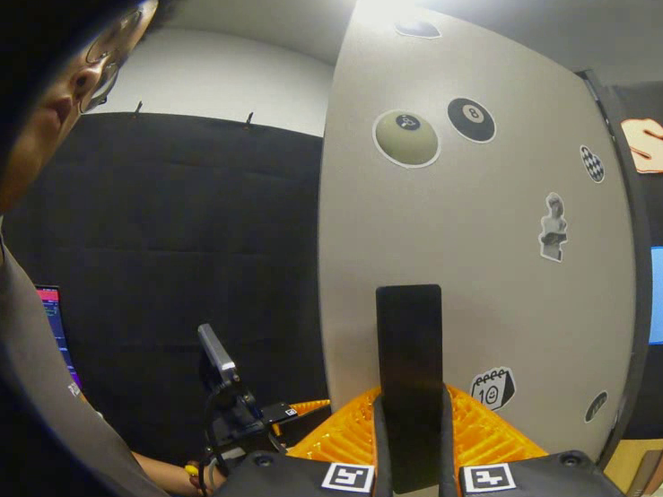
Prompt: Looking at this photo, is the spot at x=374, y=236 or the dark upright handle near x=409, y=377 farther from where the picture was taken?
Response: the spot at x=374, y=236

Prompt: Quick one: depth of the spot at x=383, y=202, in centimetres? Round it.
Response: 16cm

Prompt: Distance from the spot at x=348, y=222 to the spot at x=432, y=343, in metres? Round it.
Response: 0.08m

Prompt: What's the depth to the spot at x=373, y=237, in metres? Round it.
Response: 0.16m

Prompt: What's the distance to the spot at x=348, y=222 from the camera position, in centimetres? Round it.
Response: 15cm

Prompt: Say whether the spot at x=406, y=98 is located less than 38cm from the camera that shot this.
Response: yes

